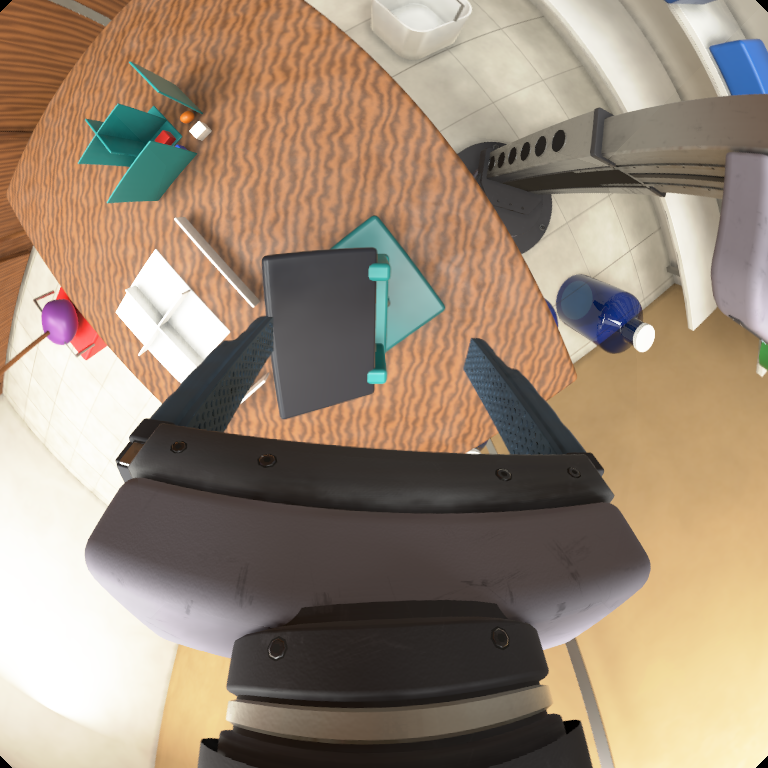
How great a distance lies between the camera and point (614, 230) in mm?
1123

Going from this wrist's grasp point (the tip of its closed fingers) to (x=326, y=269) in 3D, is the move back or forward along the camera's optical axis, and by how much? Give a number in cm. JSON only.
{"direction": "forward", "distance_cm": 5.9}

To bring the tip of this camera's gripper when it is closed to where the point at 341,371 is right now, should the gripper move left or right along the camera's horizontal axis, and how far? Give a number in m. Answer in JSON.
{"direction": "left", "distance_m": 0.035}

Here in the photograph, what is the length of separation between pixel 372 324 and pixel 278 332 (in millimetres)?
96

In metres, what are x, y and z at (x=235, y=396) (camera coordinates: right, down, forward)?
(-0.069, 0.006, 0.139)

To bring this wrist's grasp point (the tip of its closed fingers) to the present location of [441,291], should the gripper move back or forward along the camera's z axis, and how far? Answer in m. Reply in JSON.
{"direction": "forward", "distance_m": 0.268}

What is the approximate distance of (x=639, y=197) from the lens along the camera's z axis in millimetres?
1029

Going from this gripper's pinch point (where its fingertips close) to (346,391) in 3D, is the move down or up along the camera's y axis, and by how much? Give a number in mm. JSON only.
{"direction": "down", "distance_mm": 34}

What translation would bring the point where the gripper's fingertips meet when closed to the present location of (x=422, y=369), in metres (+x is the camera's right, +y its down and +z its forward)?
(0.073, 0.002, 0.332)

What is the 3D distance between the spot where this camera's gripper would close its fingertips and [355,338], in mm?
111

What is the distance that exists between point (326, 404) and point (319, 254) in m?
0.15

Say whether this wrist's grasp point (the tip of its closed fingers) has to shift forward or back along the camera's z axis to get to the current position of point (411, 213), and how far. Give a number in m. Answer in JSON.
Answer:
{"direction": "forward", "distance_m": 0.209}

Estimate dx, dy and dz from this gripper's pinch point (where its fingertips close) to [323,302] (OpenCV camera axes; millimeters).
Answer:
(-46, -46, 72)

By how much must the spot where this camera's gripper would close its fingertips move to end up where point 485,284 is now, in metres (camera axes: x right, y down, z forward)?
(0.167, -0.129, 0.264)

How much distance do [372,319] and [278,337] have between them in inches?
3.77

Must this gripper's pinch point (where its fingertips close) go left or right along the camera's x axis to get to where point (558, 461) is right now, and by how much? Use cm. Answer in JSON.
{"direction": "right", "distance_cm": 5.9}

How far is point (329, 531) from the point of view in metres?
0.06

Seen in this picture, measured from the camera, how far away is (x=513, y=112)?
2.921 ft

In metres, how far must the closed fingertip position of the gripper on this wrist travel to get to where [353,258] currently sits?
0.11

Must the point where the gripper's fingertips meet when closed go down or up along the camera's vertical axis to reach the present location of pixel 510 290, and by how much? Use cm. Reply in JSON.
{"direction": "up", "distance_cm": 12.4}
